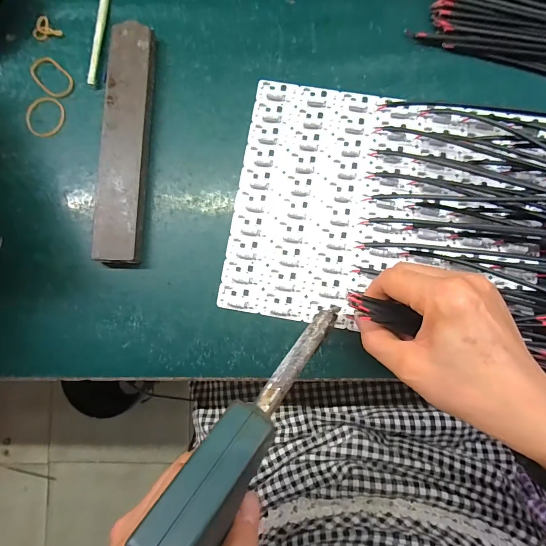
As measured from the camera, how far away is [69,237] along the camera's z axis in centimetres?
29.4

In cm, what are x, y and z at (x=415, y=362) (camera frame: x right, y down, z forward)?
(8.5, 5.3, 20.8)

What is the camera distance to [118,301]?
11.31 inches

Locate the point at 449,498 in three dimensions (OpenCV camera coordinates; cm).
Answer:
(15.2, 19.5, 30.0)

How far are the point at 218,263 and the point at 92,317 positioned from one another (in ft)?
0.370

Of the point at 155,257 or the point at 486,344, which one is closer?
the point at 486,344

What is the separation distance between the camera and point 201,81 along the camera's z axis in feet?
0.996

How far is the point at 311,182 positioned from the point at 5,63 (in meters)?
0.295

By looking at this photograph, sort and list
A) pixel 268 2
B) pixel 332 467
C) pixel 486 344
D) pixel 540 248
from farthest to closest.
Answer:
pixel 332 467 > pixel 268 2 > pixel 540 248 > pixel 486 344

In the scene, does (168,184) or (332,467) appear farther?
(332,467)

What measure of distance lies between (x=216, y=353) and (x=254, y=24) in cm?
28.7

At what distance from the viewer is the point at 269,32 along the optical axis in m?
0.305

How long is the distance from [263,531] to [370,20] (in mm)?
466

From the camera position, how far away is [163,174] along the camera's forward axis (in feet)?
0.974

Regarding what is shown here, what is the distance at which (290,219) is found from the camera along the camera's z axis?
11.28 inches

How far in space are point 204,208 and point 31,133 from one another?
0.546 feet

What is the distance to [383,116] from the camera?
0.960ft

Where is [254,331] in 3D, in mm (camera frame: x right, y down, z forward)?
(-15, 47, 280)

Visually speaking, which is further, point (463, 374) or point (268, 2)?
point (268, 2)

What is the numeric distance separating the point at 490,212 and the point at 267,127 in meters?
0.194

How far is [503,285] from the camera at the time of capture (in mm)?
273

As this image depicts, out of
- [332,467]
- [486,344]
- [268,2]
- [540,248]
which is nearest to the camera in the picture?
[486,344]

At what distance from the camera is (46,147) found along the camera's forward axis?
11.91 inches
